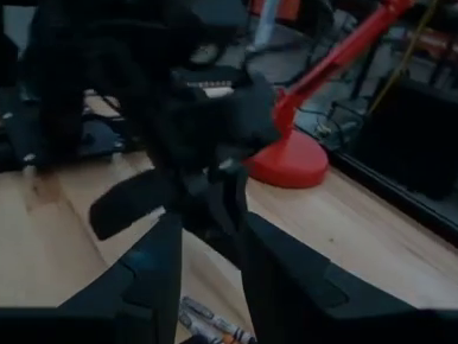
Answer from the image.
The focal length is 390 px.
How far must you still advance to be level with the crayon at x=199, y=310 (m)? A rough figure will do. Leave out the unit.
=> 0.15
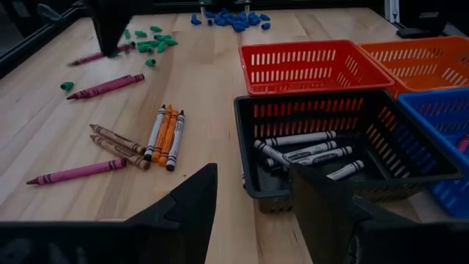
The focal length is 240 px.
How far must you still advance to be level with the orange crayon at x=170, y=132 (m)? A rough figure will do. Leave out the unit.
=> 0.16
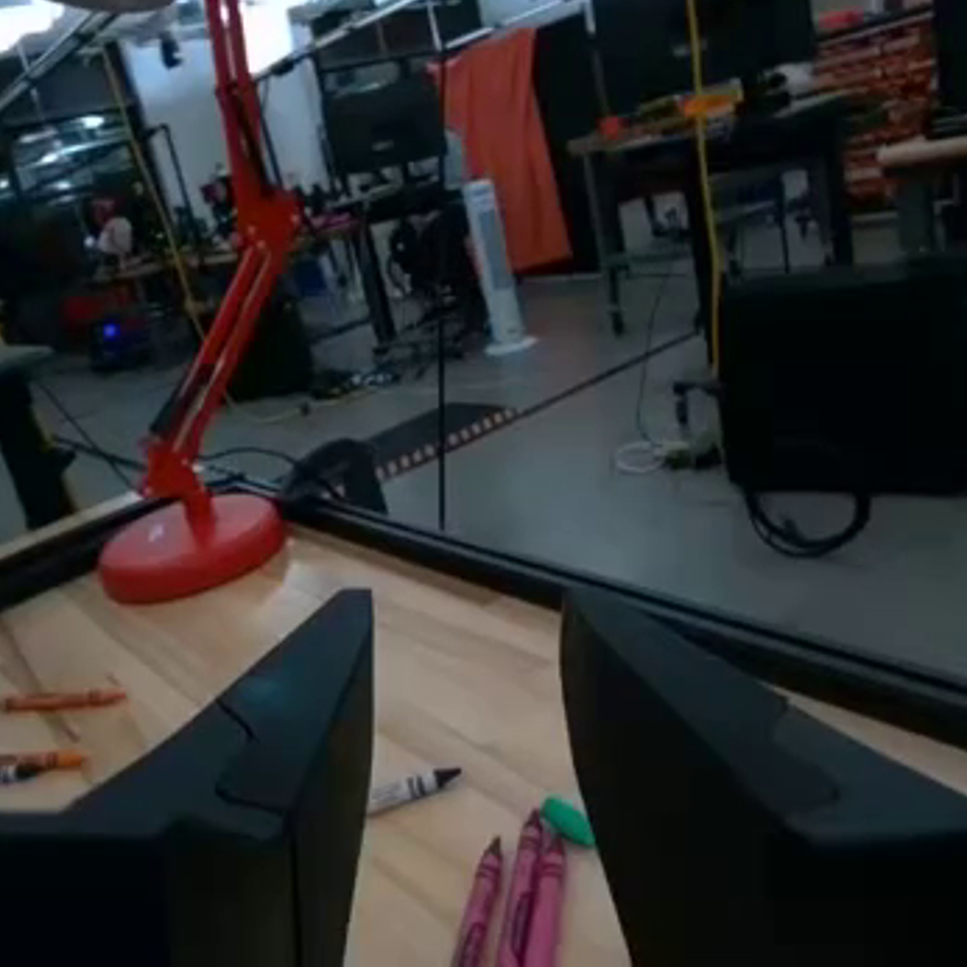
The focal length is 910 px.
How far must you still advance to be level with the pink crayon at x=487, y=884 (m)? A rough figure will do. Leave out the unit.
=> 0.16
